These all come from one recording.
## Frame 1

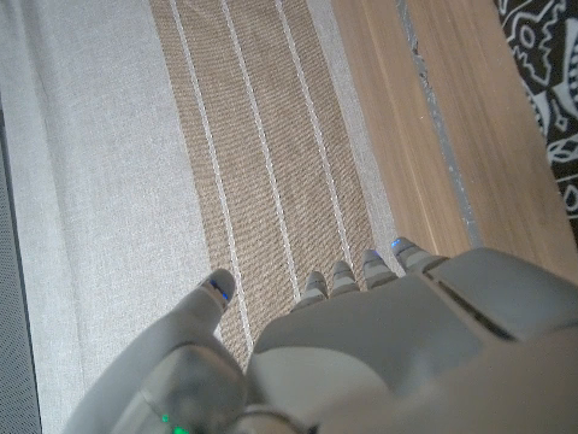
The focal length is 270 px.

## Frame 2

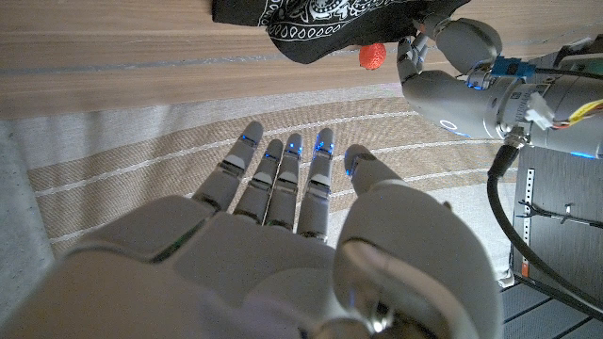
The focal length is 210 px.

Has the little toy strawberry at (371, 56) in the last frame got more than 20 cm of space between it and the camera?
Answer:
Yes.
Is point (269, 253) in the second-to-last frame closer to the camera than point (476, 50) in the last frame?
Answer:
No.
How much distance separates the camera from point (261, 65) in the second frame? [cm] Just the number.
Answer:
38.3
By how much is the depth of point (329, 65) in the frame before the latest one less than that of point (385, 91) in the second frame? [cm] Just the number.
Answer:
15.7
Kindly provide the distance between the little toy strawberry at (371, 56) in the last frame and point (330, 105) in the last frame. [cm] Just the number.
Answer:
31.7
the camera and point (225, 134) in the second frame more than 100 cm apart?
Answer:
No.
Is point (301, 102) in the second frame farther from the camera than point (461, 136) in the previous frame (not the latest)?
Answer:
Yes.
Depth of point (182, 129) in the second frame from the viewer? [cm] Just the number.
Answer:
57.7
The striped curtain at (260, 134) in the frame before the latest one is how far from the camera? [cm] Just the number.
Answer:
54.5
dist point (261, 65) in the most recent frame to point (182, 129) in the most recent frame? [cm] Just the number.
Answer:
33.1
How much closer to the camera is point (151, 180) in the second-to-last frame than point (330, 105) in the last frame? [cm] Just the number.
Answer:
8.9
